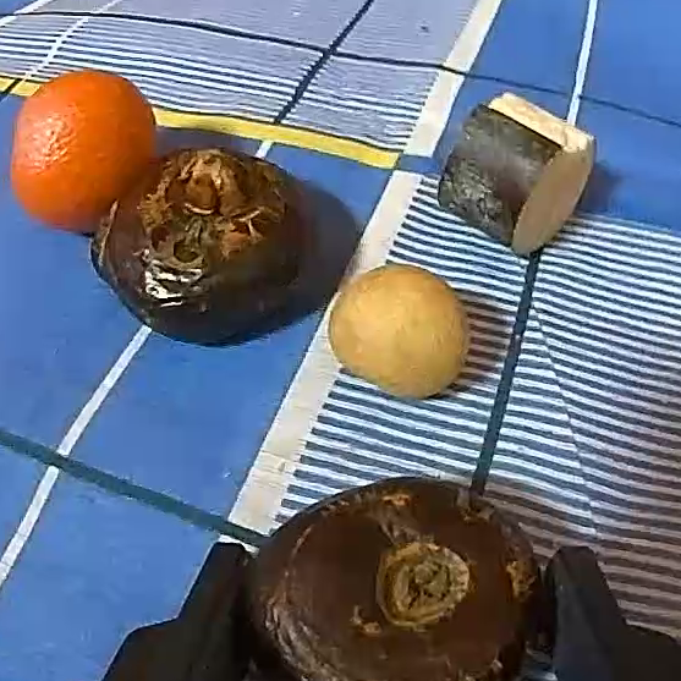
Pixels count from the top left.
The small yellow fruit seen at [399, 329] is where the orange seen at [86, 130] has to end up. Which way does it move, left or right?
right
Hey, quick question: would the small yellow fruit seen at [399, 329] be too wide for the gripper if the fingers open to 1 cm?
yes
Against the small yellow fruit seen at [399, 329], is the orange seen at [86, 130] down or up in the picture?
up
